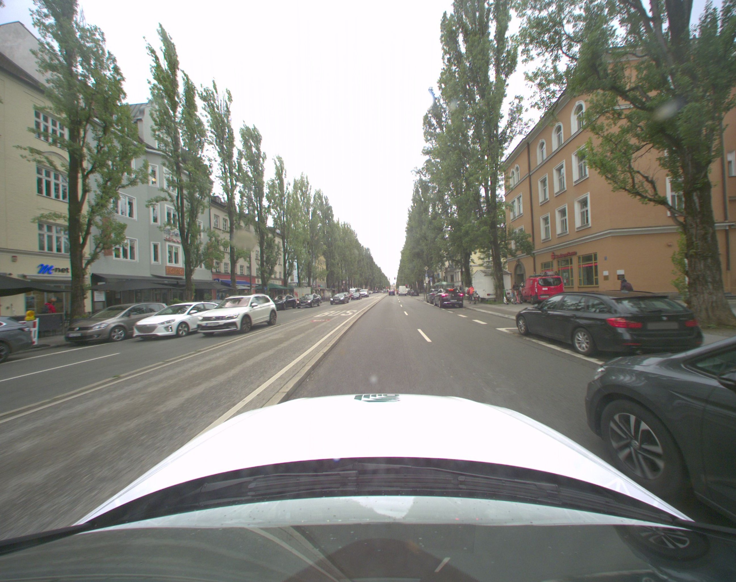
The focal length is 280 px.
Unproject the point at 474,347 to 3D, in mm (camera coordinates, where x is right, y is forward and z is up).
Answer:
(2640, 7153, -1496)

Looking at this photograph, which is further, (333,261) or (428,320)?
(333,261)

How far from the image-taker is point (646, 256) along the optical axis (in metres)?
18.7

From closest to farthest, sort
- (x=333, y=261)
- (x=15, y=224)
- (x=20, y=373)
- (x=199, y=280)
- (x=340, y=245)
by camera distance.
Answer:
(x=20, y=373) → (x=15, y=224) → (x=199, y=280) → (x=333, y=261) → (x=340, y=245)

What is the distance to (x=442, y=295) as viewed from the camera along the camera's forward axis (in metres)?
21.9

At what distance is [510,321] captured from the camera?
485 inches

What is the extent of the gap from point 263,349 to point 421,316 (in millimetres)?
10213

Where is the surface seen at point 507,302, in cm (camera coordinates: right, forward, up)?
(1034, 2120, -100)

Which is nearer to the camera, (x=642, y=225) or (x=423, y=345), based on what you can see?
(x=423, y=345)

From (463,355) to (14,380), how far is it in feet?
31.9

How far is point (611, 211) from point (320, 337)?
71.9 ft

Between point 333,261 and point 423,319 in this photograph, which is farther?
point 333,261

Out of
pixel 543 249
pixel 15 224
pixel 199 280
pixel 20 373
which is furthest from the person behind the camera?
pixel 199 280

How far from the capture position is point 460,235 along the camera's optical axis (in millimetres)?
26024

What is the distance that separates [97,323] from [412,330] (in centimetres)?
1255

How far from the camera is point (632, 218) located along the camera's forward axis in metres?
18.8

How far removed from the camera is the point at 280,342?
797 cm

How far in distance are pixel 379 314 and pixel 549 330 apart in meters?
10.5

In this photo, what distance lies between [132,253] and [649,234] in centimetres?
4100

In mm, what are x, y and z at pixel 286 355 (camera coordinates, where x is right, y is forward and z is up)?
(-1976, 6291, -1483)

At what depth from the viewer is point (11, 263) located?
1667 cm

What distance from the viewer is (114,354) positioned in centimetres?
843

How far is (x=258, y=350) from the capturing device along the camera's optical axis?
698cm
